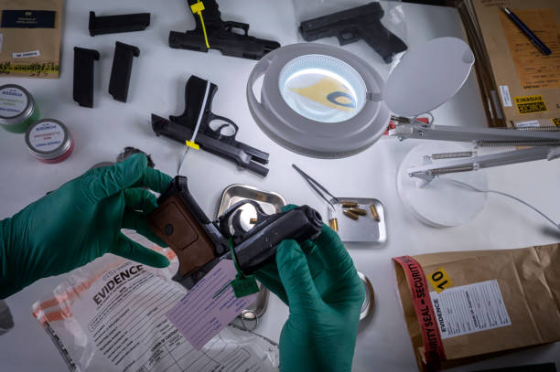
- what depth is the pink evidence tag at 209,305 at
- 43.5 cm
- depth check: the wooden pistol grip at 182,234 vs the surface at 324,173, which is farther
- the surface at 324,173
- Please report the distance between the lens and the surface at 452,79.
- 41.2 cm
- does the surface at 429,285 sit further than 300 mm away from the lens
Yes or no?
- yes
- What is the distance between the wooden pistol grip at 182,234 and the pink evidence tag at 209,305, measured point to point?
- 8.2 cm
